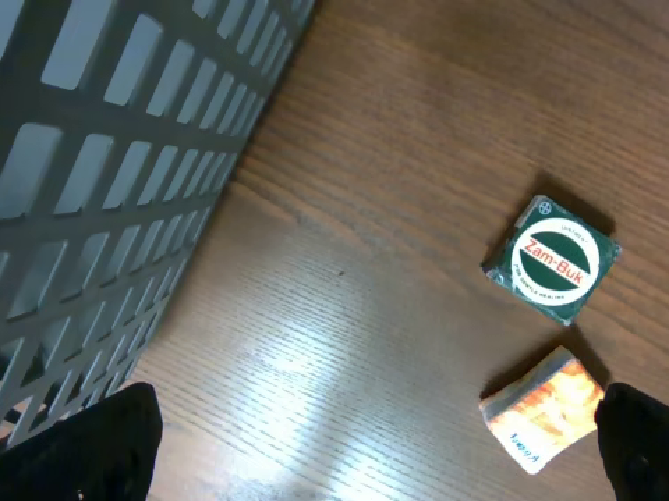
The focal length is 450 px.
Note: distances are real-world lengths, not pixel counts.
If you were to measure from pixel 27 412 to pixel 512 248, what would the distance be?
0.853 feet

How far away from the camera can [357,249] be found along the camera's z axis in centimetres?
32.0

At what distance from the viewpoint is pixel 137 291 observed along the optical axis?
251 millimetres

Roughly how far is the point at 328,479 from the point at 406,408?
8.3 centimetres

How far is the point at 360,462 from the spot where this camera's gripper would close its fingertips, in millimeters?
273

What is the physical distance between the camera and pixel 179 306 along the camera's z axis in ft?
1.13

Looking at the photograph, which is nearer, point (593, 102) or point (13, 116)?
point (13, 116)

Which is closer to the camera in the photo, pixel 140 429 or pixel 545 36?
pixel 140 429

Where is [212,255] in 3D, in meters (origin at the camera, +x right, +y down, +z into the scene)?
(-0.087, 0.004, 0.337)

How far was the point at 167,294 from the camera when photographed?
31.6 centimetres

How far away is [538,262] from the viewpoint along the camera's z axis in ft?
0.91

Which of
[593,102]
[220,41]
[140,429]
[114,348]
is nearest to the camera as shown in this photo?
[140,429]

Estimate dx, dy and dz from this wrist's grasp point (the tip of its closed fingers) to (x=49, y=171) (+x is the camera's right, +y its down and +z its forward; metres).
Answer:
(-0.086, -0.056, 0.037)

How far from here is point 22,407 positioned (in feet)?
0.61

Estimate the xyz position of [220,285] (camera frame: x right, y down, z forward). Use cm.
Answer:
(-8.2, 2.6, 33.9)

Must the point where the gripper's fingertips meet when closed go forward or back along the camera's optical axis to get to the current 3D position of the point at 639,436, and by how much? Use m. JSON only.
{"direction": "back", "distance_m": 0.023}

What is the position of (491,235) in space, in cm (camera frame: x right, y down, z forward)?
(10.9, -1.0, 30.5)

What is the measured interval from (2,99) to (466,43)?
10.62 inches

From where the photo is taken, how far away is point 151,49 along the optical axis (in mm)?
148

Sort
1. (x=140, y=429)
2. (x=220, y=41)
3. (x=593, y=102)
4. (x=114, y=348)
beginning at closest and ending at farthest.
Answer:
(x=140, y=429) < (x=220, y=41) < (x=114, y=348) < (x=593, y=102)

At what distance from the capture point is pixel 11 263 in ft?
0.45

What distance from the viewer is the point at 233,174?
0.33 m

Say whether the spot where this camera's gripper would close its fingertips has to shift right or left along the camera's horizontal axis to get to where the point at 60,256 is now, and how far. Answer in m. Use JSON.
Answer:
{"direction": "left", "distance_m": 0.100}

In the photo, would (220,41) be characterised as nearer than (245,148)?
Yes

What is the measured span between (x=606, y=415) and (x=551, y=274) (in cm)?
21.1

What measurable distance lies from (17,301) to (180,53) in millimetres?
99

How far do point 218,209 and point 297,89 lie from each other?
0.333 ft
